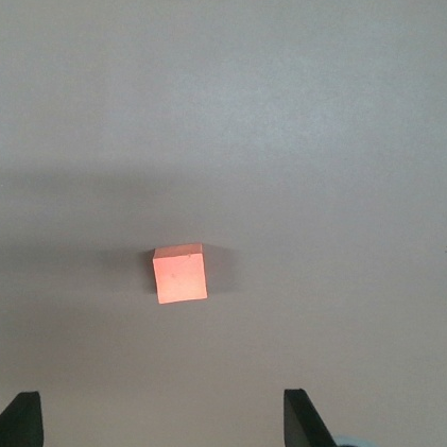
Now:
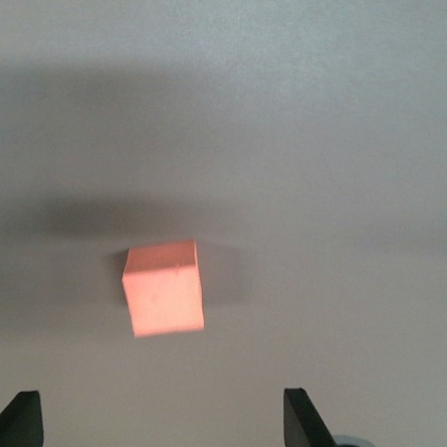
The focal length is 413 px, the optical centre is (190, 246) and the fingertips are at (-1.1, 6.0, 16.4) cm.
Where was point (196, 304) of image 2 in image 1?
[202, 281]
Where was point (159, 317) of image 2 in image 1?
[177, 290]
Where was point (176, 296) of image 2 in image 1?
[189, 274]
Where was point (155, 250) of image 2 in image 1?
[174, 247]
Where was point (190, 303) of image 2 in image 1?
[198, 279]
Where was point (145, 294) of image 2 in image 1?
[167, 272]
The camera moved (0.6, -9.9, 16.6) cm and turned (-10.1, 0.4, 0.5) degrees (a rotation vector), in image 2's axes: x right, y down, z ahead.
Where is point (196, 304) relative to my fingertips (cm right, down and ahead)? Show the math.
Same point in image 1: (202, 281)
Lens distortion: small
Corrected for the turn = (202, 281) rotated by (10.1, -0.4, -0.5) degrees = (199, 208)
Parallax in y = 208 − 304 = -96 px
Pixels from centre = 208 − 246 = -38 px
Depth = (focal length × move down − pixels from centre × move ahead) / parallax = (413 × (-9.9) − (-38) × 16.6) / (-96) = (-4088.7 − (-630.8)) / (-96) = -3457.9 / (-96) = 36.0 cm
Right of the camera = (x − centre x) × depth / focal length = (196 − 190) × 36.0 / 413 = 0.5 cm
Down from the camera = (y − centre y) × depth / focal length = (304 − 246) × 36.0 / 413 = 5.1 cm
From the fingertips = (right, down, depth) − fingertips = (0.5, 5.1, 36.0) − (-1.1, 6.0, 16.4) = (1.6, -0.9, 19.6) cm
Between the fingers? no
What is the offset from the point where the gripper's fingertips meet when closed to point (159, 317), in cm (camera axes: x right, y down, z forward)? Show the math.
Same point in image 1: (177, 290)
Lens distortion: small
Corrected for the turn = (177, 290) rotated by (10.1, -0.4, -0.5) degrees = (174, 217)
Parallax in y = 217 − 317 = -100 px
Pixels from centre = 217 − 246 = -29 px
Depth = (focal length × move down − pixels from centre × move ahead) / parallax = (413 × (-9.9) − (-29) × 16.6) / (-100) = (-4088.7 − (-481.4)) / (-100) = -3607.3 / (-100) = 36.1 cm
Right of the camera = (x − centre x) × depth / focal length = (159 − 190) × 36.1 / 413 = -2.7 cm
Down from the camera = (y − centre y) × depth / focal length = (317 − 246) × 36.1 / 413 = 6.2 cm
From the fingertips = (right, down, depth) − fingertips = (-2.7, 6.2, 36.1) − (-1.1, 6.0, 16.4) = (-1.6, 0.2, 19.7) cm
Between the fingers? no
